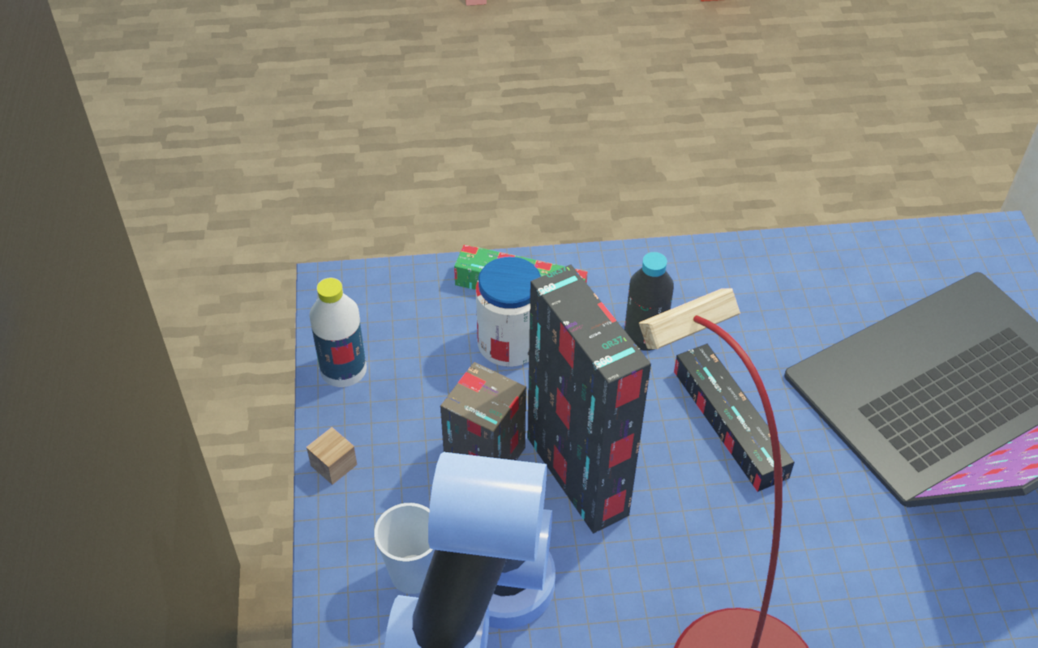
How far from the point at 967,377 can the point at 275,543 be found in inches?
54.09

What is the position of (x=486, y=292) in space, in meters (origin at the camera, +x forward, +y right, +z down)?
(1.521, -0.041, -0.039)

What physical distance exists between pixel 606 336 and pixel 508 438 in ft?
0.810

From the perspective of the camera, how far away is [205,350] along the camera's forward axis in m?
2.702

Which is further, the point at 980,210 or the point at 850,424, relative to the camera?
the point at 980,210

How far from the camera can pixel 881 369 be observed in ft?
5.239

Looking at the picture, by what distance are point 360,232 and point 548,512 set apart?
1712 millimetres

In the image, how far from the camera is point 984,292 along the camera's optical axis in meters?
1.684

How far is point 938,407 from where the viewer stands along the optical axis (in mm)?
1557

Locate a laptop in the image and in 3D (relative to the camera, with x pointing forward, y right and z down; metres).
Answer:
(937, 396), at (1.570, 0.533, 0.093)

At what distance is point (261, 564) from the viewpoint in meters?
2.364

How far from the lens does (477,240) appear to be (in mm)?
2920

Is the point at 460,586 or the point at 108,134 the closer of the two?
the point at 460,586

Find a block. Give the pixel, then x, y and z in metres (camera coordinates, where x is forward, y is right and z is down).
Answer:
[332, 455], at (1.472, -0.224, 0.158)

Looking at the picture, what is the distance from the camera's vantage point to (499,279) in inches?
60.42

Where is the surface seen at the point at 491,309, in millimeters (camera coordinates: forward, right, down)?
(1528, -34, -18)

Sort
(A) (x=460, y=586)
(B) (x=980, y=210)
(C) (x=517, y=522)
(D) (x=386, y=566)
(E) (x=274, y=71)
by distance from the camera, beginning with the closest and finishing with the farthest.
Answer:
(C) (x=517, y=522) → (A) (x=460, y=586) → (D) (x=386, y=566) → (B) (x=980, y=210) → (E) (x=274, y=71)

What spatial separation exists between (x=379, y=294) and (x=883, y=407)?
2.240ft

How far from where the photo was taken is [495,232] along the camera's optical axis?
9.637ft
